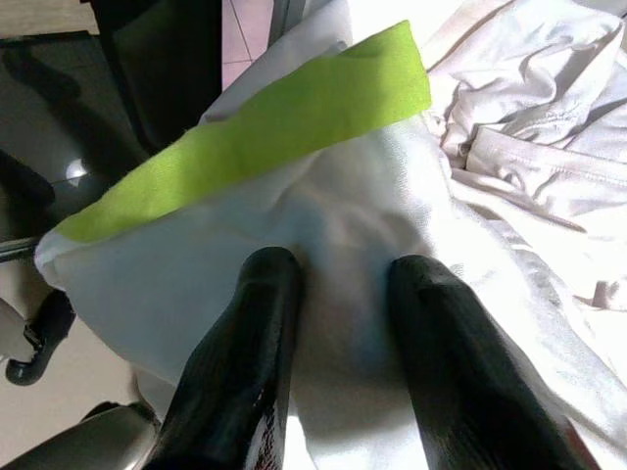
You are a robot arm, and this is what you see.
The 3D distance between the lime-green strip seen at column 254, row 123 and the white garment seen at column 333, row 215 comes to 0.041 m.
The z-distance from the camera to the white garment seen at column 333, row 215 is 0.107 m.
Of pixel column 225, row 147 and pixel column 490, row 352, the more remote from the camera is pixel column 225, row 147.
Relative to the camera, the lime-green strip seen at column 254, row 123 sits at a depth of 0.124 m.
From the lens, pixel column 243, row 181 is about 0.125 m away.
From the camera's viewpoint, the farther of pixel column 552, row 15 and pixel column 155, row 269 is pixel column 552, row 15.
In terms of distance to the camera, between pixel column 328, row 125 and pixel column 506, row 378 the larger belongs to pixel column 328, row 125.
